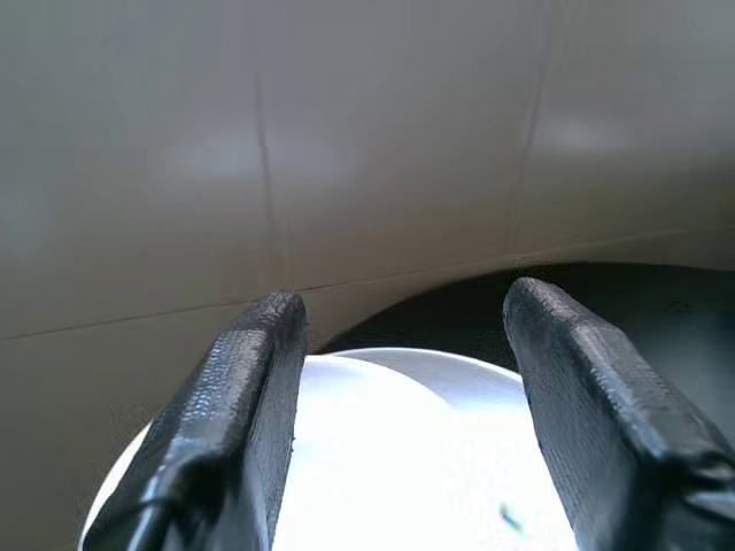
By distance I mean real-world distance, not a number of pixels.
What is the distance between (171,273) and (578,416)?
28.0cm

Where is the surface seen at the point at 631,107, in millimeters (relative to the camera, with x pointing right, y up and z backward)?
(197, 121, -344)

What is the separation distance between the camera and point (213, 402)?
0.06 m

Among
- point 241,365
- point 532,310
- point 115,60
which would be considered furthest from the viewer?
point 115,60

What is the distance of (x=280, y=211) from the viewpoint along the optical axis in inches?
11.83

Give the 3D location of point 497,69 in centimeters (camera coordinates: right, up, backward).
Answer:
(8.4, 12.8, -29.7)

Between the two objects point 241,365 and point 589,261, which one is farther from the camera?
point 589,261

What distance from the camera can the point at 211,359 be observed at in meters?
0.07

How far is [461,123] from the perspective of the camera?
0.31 m

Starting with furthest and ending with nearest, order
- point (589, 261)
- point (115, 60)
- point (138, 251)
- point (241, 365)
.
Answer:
point (589, 261), point (138, 251), point (115, 60), point (241, 365)

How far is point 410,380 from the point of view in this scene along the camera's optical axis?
0.711ft

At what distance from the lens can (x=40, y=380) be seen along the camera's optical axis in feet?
1.02

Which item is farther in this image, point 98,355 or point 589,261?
point 589,261

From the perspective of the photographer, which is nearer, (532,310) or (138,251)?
(532,310)

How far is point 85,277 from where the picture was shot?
0.28 metres

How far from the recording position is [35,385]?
1.023 ft

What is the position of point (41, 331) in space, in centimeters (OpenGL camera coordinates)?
(-20.5, -3.9, -29.3)

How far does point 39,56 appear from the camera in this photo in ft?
0.72

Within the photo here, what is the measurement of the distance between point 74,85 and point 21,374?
195 mm

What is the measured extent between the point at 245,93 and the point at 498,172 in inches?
7.29

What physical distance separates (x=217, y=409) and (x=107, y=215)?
0.821 feet

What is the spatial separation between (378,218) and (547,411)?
0.831 ft

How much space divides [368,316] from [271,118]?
166 mm
